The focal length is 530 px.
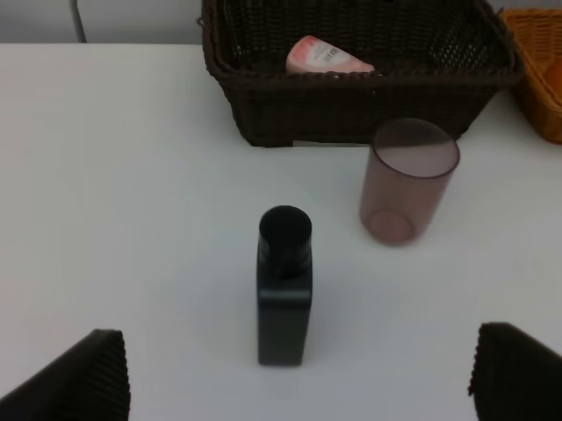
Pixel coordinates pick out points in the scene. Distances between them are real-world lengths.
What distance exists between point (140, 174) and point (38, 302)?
152 mm

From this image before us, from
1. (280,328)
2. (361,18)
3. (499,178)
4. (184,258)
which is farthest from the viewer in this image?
(361,18)

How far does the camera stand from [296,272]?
30.6cm

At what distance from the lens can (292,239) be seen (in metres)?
0.291

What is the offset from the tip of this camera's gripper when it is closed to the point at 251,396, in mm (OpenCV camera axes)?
(-28, 102, 264)

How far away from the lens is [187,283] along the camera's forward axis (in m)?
0.443

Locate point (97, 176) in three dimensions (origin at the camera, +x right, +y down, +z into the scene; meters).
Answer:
(-0.179, -0.035, 0.511)

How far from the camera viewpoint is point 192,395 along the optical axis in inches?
15.17

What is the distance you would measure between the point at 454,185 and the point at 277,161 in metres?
0.177

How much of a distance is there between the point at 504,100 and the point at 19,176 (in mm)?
525

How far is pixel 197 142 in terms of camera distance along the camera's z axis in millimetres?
549

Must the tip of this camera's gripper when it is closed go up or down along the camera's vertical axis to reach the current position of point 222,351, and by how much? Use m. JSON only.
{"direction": "down", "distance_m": 0.075}

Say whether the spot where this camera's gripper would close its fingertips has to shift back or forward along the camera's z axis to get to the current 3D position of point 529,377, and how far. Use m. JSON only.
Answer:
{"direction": "back", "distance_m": 0.024}

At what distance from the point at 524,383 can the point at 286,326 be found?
0.245 metres

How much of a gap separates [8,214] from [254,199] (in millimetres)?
218

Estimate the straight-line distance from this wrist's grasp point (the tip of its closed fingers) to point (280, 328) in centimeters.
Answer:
22.2

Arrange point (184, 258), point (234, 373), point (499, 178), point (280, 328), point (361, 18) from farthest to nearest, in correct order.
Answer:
point (361, 18) > point (499, 178) > point (184, 258) > point (234, 373) > point (280, 328)

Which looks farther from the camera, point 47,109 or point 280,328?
point 47,109

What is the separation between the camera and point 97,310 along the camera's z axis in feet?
1.388

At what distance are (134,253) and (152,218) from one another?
39mm

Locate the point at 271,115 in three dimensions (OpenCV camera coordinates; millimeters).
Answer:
(-13, -93, 506)

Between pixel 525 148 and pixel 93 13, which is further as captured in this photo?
pixel 93 13

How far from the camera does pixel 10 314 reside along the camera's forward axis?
41.6cm

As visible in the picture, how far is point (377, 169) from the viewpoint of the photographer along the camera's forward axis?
16.22 inches

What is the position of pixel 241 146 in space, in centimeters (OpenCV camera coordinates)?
(-4.6, -7.0, 54.9)

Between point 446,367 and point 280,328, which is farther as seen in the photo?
point 446,367

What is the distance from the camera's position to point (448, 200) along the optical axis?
1.702ft
